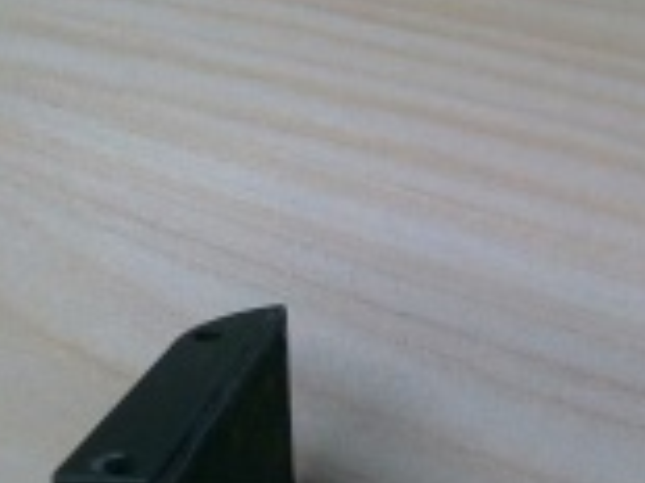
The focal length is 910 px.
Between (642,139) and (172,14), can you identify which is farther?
(172,14)

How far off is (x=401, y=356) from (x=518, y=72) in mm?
52

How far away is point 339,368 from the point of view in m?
0.11

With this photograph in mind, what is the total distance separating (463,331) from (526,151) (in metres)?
0.03

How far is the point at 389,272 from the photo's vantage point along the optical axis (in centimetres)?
12.1

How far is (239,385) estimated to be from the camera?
78 millimetres

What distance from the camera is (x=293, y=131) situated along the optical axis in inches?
5.42

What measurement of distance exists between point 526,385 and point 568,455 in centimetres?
1.0

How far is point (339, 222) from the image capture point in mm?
127

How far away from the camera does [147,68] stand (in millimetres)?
149

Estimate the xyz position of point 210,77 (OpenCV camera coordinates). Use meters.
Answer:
(-0.017, -0.025, 0.146)

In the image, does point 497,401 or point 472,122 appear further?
point 472,122

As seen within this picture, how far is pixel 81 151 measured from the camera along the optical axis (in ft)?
0.46

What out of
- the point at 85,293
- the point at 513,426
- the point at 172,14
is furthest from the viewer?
the point at 172,14

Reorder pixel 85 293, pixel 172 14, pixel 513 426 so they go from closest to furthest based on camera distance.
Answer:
pixel 513 426 < pixel 85 293 < pixel 172 14

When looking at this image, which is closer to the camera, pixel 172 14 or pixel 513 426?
pixel 513 426

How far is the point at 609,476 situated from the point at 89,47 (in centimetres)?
10.5

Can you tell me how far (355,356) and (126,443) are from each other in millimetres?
49

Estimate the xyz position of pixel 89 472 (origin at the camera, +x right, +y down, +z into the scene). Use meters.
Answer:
(-0.016, 0.016, 0.066)

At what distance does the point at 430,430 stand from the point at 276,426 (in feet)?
0.09

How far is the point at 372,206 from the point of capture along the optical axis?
12.8cm

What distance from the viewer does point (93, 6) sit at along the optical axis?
0.522ft

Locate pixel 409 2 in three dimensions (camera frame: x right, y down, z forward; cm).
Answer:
(1.5, -3.9, 15.1)
